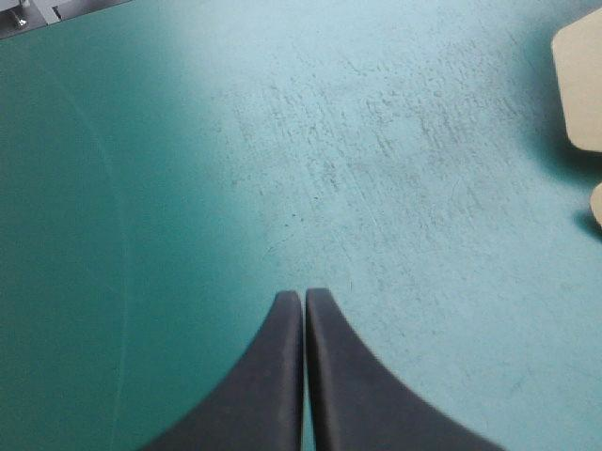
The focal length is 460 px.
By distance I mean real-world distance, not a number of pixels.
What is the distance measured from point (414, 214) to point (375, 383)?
40.5cm

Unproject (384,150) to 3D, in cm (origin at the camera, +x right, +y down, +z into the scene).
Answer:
(9.4, -5.6, 50.8)

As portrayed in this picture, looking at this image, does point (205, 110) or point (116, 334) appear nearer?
point (116, 334)

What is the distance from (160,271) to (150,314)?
0.142 ft

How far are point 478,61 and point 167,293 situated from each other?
0.44 metres

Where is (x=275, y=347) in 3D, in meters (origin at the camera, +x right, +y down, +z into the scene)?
(-0.004, 0.027, 0.088)

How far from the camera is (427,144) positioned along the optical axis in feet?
1.66

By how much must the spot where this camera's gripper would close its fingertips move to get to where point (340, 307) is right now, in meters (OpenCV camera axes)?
(0.038, 0.066, 0.306)

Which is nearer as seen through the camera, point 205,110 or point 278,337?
point 278,337

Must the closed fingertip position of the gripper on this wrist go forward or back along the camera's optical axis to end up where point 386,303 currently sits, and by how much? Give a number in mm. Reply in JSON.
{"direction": "forward", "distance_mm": 304}

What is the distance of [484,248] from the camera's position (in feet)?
1.45

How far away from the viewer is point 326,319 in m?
0.10

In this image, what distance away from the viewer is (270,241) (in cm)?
46.7

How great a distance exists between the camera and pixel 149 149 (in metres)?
0.54

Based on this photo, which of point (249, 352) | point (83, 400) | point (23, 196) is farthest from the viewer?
point (23, 196)

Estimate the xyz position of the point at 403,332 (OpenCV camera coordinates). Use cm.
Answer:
(9.2, 11.5, 41.0)

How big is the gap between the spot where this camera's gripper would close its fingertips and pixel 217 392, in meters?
0.05

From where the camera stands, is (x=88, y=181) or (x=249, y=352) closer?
(x=249, y=352)

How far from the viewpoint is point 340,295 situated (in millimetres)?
431

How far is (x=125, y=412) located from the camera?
0.40 m

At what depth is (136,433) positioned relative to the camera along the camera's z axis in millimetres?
392

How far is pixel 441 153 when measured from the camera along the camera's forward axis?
1.637 feet

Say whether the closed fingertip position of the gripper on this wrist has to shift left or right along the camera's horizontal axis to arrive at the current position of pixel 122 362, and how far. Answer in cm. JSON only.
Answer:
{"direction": "left", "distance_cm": 15.9}

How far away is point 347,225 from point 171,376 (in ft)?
0.70

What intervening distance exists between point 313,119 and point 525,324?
30.1 cm

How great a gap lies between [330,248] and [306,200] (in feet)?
0.20

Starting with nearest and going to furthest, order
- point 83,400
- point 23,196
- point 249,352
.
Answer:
point 249,352, point 83,400, point 23,196
